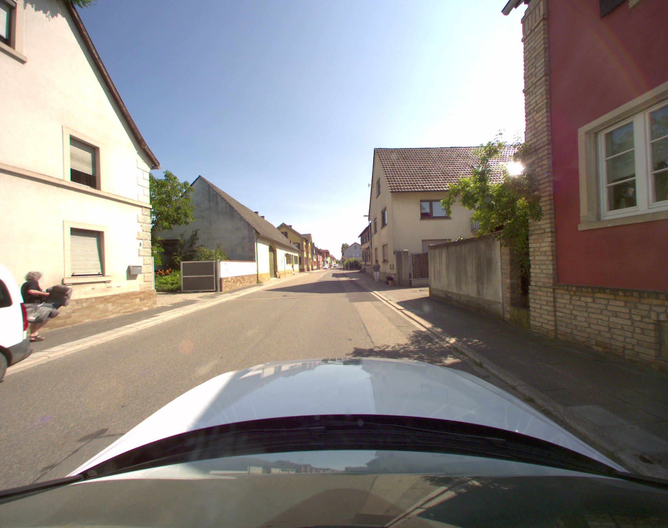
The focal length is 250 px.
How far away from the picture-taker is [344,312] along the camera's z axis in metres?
7.89

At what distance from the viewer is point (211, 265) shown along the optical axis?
49.5 feet

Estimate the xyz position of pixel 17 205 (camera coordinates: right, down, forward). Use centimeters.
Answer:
(-776, -135, 605)

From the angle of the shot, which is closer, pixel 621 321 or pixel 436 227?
pixel 621 321

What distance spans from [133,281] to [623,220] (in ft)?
41.4

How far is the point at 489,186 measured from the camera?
4.63 meters

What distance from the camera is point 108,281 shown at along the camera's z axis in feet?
26.6

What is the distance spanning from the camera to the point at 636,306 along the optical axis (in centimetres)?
318

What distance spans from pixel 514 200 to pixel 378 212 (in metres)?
16.5

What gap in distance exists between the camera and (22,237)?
611 centimetres

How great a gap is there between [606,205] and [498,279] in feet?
8.08

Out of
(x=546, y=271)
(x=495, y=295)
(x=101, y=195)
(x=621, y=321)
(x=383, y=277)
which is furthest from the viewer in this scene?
(x=383, y=277)

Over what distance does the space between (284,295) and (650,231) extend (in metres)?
12.3

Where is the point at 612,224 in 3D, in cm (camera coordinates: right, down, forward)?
(381, -52, 347)

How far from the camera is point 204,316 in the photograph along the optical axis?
813cm

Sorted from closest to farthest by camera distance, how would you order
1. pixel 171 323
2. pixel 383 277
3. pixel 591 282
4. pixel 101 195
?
pixel 591 282, pixel 171 323, pixel 101 195, pixel 383 277

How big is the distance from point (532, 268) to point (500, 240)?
3.93 feet

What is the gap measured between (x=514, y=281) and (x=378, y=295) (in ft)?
21.1

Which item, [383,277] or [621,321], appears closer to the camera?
[621,321]

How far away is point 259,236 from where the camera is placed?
23132 millimetres

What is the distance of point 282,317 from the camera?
7.29 meters

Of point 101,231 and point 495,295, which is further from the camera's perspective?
point 101,231

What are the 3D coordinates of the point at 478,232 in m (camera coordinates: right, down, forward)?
(3.67, -0.77, 6.59)
